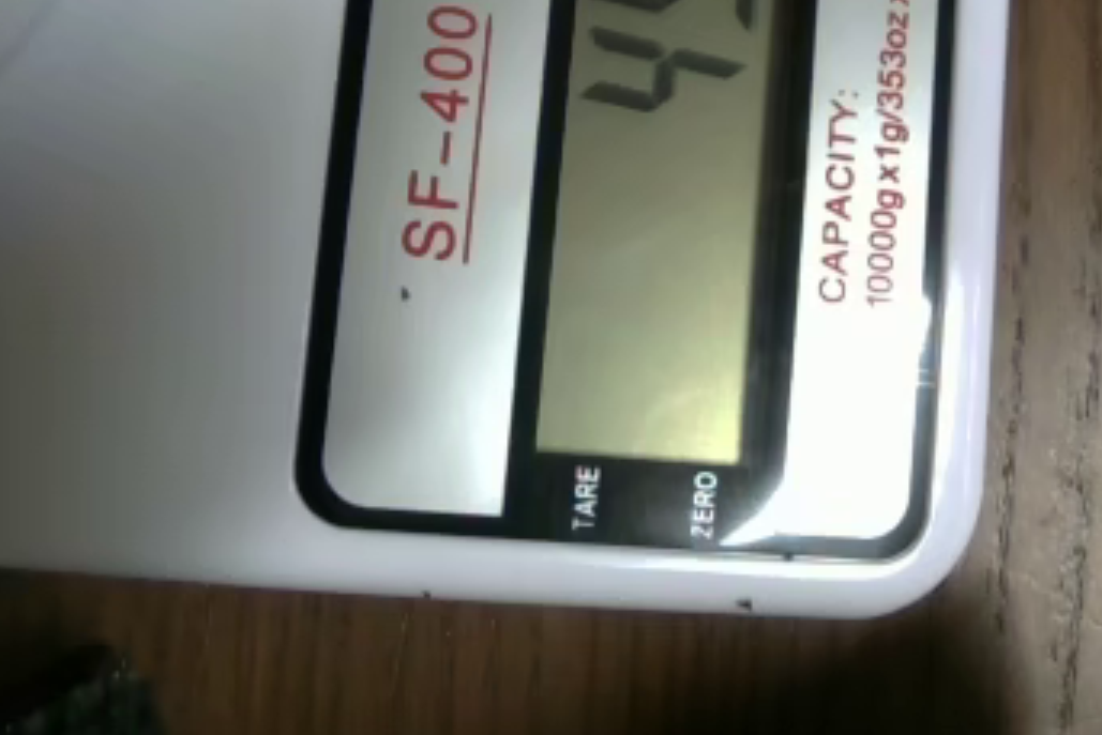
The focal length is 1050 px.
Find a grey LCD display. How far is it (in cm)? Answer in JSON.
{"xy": [679, 17], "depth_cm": 9.7}
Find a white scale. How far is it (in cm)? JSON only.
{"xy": [306, 158], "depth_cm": 9.0}
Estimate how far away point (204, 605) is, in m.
0.11
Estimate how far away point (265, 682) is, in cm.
10.6
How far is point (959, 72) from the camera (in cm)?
10.2
